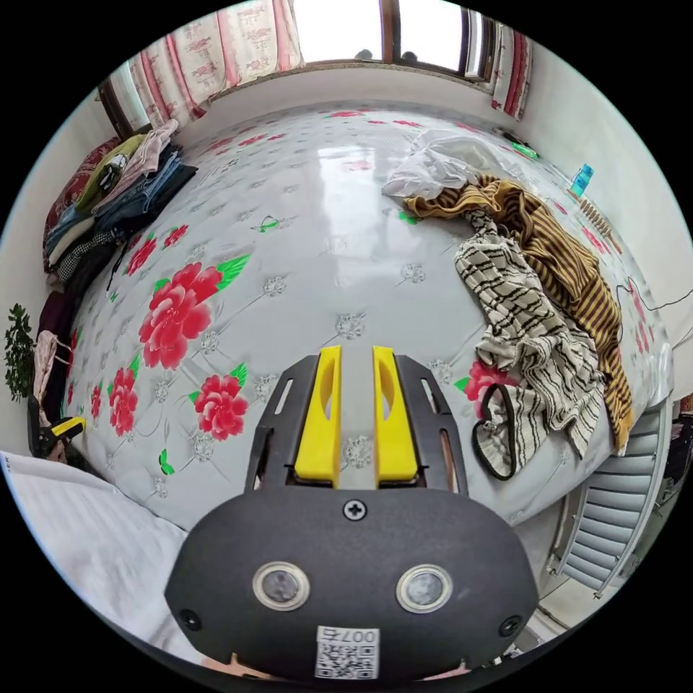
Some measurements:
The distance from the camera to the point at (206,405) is 291 millimeters.
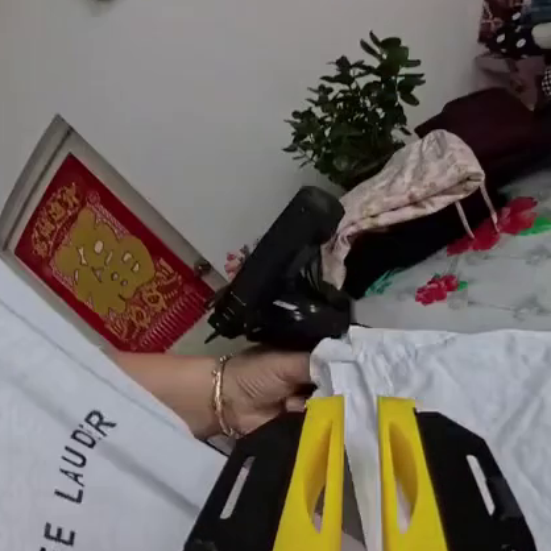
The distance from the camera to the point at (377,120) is 1279 millimeters.
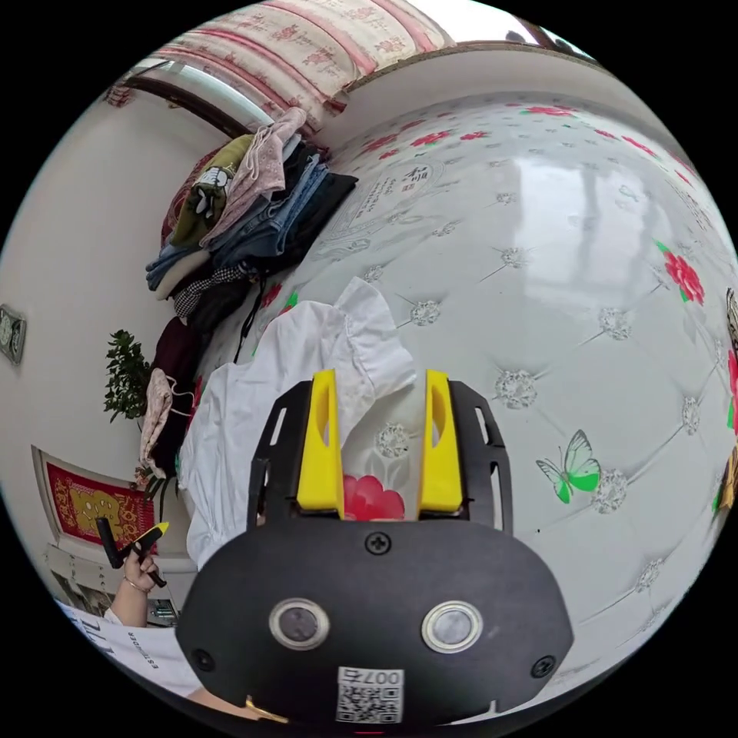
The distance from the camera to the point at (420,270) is 334 millimeters.
